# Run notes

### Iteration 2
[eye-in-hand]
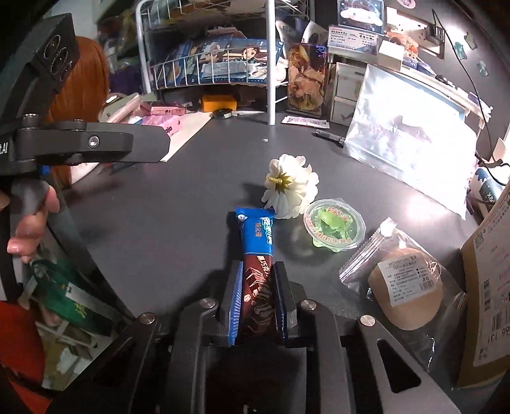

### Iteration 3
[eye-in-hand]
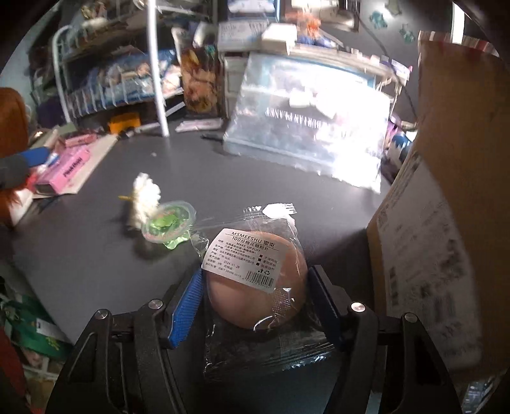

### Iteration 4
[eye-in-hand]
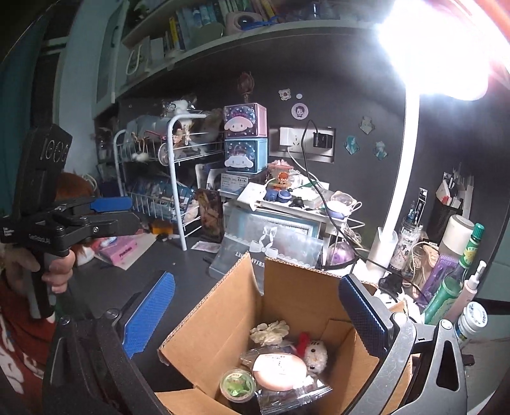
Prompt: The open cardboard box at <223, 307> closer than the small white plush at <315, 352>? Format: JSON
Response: {"estimate": true}

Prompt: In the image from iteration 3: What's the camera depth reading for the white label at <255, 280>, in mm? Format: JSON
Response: {"estimate_mm": 106}

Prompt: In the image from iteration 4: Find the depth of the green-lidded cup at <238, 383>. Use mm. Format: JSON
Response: {"estimate_mm": 176}

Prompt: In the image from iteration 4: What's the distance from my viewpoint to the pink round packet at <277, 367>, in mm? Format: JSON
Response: {"estimate_mm": 191}

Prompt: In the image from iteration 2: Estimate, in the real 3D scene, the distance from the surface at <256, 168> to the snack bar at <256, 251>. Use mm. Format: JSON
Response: {"estimate_mm": 121}

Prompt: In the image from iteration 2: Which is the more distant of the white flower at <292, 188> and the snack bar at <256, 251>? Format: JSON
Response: {"estimate": "white flower"}

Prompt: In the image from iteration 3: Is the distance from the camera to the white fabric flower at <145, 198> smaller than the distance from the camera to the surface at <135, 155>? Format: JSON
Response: {"estimate": true}

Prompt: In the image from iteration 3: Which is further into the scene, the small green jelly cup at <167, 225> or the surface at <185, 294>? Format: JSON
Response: {"estimate": "small green jelly cup at <167, 225>"}

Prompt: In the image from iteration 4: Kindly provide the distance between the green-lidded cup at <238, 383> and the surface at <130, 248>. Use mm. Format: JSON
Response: {"estimate_mm": 491}

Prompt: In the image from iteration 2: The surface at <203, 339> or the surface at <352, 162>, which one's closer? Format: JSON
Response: {"estimate": "surface at <203, 339>"}

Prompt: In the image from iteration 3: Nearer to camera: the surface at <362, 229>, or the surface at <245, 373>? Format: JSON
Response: {"estimate": "surface at <245, 373>"}

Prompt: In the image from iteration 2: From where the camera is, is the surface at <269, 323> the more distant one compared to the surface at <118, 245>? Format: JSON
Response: {"estimate": false}

